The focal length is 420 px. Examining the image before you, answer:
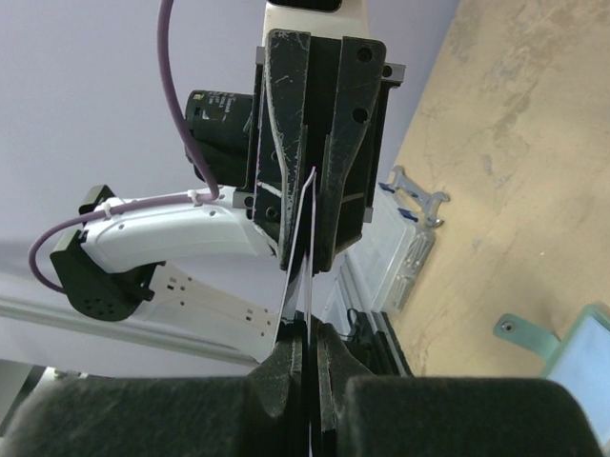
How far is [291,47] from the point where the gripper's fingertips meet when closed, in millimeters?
135

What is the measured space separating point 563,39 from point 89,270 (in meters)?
0.512

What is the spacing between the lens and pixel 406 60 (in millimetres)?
723

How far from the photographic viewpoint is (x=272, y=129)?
0.189 m

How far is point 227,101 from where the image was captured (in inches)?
12.00

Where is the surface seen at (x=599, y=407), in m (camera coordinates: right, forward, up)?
(0.189, 0.256, -0.115)

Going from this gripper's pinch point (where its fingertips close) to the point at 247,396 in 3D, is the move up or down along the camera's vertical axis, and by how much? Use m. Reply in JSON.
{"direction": "up", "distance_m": 0.022}

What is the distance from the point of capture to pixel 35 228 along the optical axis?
33.00 inches

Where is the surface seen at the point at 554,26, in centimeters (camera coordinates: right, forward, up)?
(25.3, 41.0, 20.5)

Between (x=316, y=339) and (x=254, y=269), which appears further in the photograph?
(x=254, y=269)

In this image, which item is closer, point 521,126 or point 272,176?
point 272,176

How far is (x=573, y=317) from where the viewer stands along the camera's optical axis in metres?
0.301

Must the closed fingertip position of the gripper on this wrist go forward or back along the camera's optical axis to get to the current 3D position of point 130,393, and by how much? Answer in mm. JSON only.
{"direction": "back", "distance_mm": 113}

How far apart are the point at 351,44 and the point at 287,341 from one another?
146 mm

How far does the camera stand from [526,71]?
1.435 feet

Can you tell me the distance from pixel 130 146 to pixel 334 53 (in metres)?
0.663

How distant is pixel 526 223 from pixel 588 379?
0.153m

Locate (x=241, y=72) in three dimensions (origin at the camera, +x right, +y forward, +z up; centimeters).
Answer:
(-11.0, 72.3, 27.0)

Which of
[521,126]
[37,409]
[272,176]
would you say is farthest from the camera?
[521,126]

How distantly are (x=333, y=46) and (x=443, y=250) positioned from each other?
0.366 m

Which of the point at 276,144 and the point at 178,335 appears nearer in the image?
the point at 276,144

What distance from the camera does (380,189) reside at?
2.176ft

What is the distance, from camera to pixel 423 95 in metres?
0.704

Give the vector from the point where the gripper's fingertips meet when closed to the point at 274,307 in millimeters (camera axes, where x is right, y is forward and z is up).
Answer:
(-70, 780, -140)

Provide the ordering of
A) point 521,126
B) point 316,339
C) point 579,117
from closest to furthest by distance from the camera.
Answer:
point 316,339 < point 579,117 < point 521,126

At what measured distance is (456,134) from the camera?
1.821 ft

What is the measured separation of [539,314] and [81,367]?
3.777 feet
